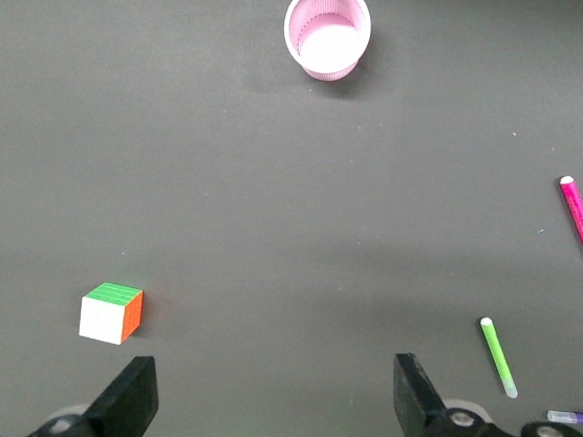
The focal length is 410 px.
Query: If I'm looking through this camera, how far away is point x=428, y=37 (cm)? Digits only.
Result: 50.4
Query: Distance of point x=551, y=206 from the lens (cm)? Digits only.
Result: 52.9
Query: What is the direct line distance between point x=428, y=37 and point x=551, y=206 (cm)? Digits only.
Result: 27.5
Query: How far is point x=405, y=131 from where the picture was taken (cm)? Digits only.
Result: 52.9
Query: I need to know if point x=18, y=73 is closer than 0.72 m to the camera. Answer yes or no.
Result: Yes.
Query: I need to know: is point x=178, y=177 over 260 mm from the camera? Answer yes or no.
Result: Yes.
